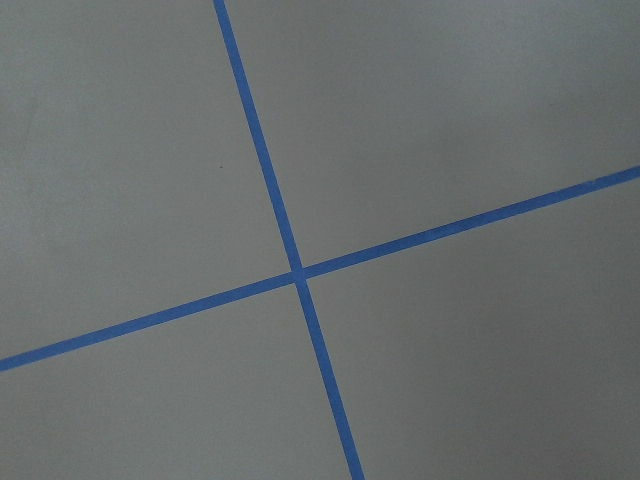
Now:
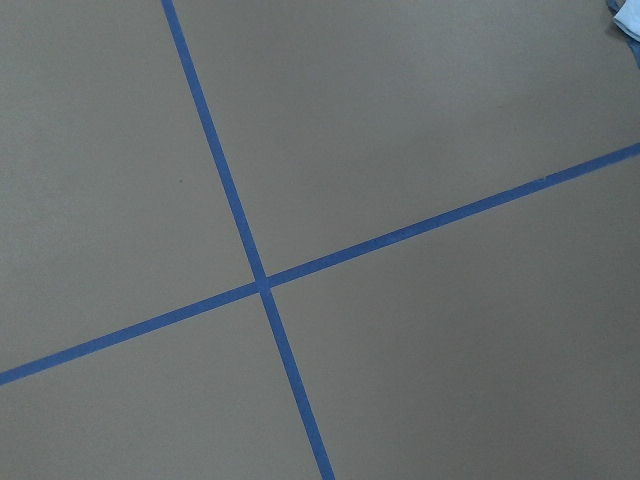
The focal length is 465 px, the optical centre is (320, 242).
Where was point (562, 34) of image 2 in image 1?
[621, 31]
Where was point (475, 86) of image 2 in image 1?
[526, 82]
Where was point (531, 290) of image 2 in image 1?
[573, 295]
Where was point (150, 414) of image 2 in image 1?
[182, 397]
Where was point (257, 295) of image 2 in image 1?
[293, 285]
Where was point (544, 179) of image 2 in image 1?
[593, 182]
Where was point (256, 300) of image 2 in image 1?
[291, 290]
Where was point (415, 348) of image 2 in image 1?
[450, 348]
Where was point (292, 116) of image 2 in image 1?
[336, 105]
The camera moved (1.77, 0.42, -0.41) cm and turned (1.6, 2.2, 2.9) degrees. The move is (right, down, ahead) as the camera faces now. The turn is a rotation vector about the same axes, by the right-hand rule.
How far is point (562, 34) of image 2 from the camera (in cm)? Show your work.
In image 1: (621, 31)
Lens distortion: small
Without the rotation = (621, 31) rotated by (-1.6, -2.2, -2.9) degrees = (583, 37)
Shift in x = 583 - 562 = 21 px
Pixels from centre = 583 - 320 = 263 px
Depth = (focal length × move right - pixels from centre × move ahead) / shift = (465 × 1.77 - 263 × (-0.41)) / 21 = (823.05 - (-107.83)) / 21 = 930.88 / 21 = 44.3 cm
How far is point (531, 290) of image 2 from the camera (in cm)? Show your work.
In image 1: (573, 295)
Lens distortion: small
Without the rotation = (573, 295) rotated by (-1.6, -2.2, -2.9) degrees = (554, 295)
Shift in x = 554 - 531 = 23 px
Pixels from centre = 554 - 320 = 234 px
Depth = (focal length × move right - pixels from centre × move ahead) / shift = (465 × 1.77 - 234 × (-0.41)) / 23 = (823.05 - (-95.94)) / 23 = 918.99 / 23 = 40.0 cm
